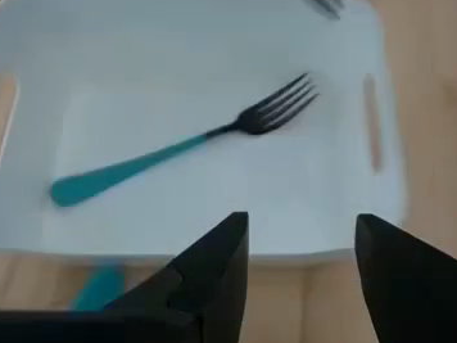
(1) Suppose a robot drags the blue handle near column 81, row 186 a little to the left. Relative to the image, is that toward the centre or away from the centre?
Solution: away from the centre
(2) Gripper yanks the blue handle sideways, camera view: which way does it go, left or right?
Solution: right
